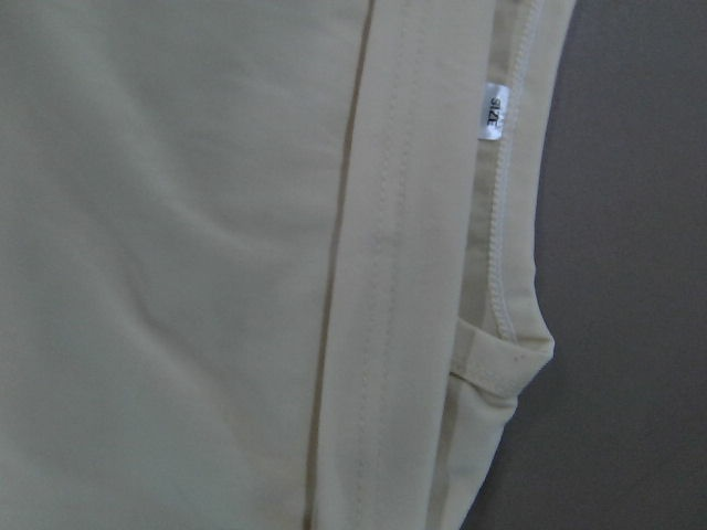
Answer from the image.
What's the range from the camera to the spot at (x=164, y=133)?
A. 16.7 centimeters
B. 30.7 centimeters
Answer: A.
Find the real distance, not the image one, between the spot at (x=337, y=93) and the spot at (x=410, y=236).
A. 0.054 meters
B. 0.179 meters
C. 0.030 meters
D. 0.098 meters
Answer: A.
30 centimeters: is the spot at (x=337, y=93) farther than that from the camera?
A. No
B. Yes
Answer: A.
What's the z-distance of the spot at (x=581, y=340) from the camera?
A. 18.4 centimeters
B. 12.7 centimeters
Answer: A.
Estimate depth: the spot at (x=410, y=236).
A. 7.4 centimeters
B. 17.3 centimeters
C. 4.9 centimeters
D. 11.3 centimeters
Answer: B.
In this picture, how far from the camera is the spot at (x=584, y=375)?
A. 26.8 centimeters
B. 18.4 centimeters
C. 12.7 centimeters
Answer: B.
